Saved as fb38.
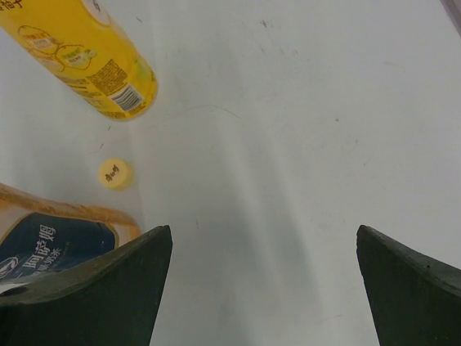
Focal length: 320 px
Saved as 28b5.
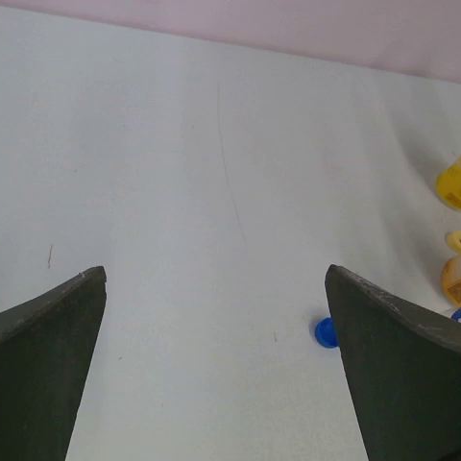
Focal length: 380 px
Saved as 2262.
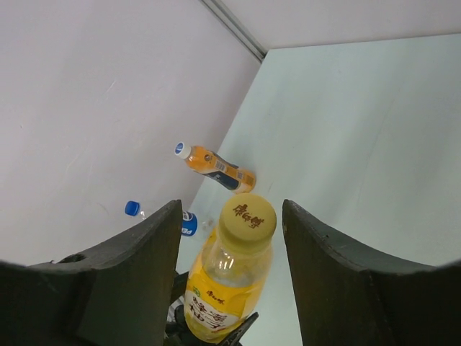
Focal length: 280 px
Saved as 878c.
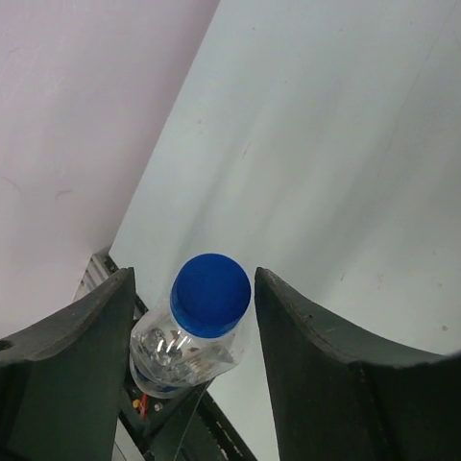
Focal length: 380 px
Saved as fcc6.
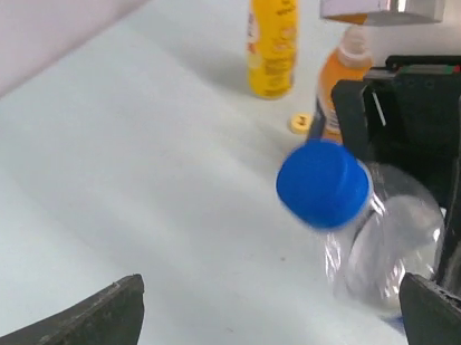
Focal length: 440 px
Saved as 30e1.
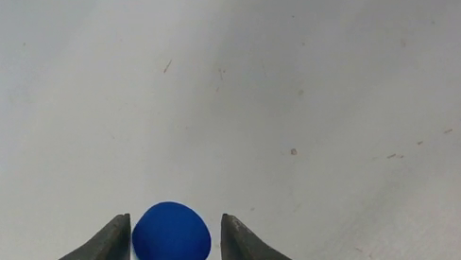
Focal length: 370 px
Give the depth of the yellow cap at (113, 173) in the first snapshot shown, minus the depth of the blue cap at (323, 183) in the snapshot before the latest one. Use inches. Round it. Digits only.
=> 6
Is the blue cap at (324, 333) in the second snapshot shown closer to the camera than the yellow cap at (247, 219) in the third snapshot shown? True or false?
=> False.
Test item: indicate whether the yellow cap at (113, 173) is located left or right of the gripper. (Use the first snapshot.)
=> left
